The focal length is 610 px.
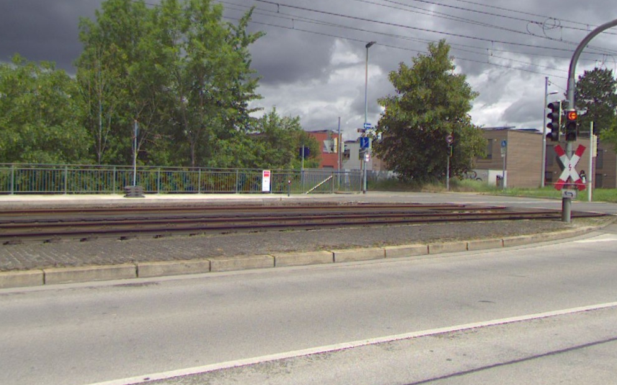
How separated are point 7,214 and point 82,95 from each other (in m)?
19.4

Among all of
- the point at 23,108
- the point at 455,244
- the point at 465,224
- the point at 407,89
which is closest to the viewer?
the point at 455,244

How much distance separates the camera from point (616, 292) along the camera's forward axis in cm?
821

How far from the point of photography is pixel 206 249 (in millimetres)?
9529

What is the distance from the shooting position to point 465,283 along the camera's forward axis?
8372 millimetres

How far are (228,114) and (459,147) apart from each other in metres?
15.8

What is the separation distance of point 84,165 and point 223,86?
8.76m

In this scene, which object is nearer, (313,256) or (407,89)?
(313,256)

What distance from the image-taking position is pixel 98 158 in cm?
3097

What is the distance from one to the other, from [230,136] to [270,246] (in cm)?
2412

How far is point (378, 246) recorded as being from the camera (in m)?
11.0

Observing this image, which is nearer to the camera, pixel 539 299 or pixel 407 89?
pixel 539 299

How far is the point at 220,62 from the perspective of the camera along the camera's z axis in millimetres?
28365

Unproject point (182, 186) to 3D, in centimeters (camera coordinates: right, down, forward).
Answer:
(-580, -26, 2762)

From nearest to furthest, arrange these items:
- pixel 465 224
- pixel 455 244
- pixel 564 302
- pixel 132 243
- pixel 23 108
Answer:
pixel 564 302 < pixel 132 243 < pixel 455 244 < pixel 465 224 < pixel 23 108

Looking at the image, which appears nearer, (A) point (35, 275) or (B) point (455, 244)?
(A) point (35, 275)

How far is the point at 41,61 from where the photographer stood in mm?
26901

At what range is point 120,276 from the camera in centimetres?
804

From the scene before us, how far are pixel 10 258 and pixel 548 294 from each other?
705 cm

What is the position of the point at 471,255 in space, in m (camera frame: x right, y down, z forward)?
(2.85, 1.06, 11.17)

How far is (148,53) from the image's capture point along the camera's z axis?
95.5 feet

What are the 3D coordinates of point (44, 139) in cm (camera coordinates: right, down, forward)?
(-1130, -217, 2511)

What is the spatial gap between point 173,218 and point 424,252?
5724mm
